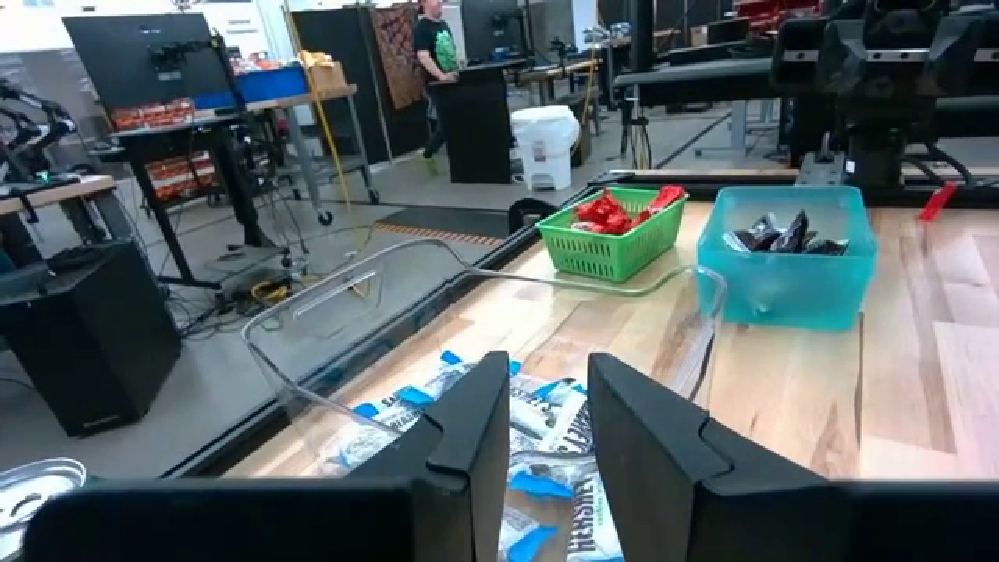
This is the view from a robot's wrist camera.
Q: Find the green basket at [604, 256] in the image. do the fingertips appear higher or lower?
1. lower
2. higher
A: 1
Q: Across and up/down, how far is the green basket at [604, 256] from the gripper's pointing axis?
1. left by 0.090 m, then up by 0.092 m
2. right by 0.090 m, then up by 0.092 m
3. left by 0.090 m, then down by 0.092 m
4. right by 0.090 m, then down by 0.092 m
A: 4
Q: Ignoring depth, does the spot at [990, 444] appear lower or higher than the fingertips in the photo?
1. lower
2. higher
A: 1
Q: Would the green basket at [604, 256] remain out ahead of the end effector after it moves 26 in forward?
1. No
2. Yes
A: 1
